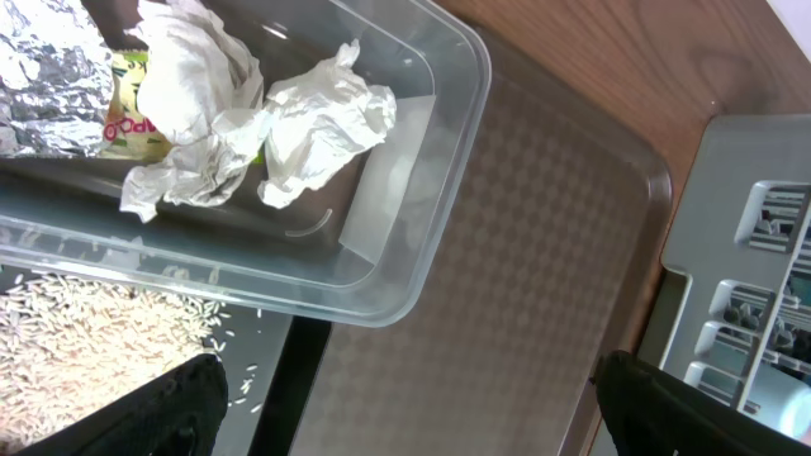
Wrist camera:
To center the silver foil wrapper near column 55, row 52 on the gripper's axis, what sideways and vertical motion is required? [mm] left by 148 mm, up by 63 mm
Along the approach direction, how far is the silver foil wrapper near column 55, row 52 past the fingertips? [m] 0.116 m
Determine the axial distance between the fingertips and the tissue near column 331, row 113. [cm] 11.8 cm
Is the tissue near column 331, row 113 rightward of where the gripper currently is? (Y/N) N
